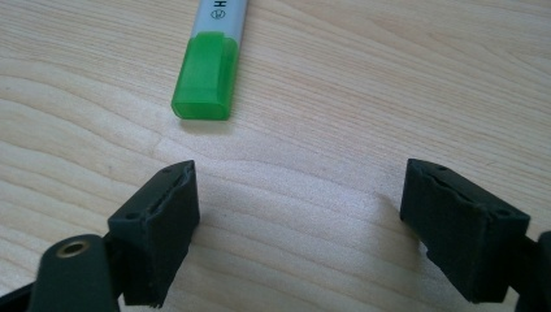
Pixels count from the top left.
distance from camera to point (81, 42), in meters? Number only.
0.153

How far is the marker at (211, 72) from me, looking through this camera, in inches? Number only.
4.8

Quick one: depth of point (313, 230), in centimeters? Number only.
10.5

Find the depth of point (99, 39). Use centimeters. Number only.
15.5

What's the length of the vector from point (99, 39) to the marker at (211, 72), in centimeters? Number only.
8.2

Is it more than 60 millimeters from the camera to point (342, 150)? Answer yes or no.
Yes

